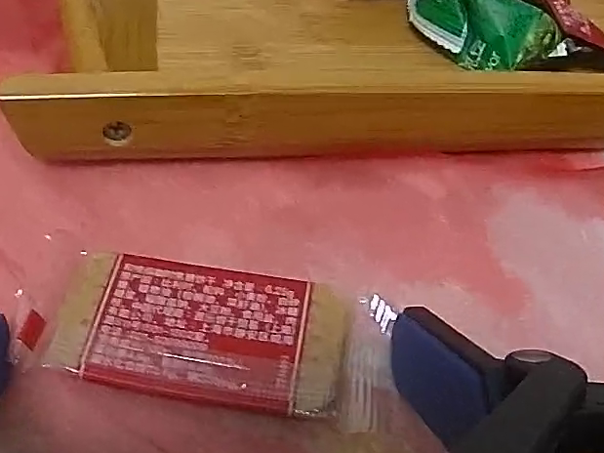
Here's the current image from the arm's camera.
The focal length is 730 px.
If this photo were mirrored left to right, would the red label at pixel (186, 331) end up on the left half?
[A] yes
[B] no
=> [B]
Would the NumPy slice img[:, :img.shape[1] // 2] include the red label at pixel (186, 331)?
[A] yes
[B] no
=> [A]
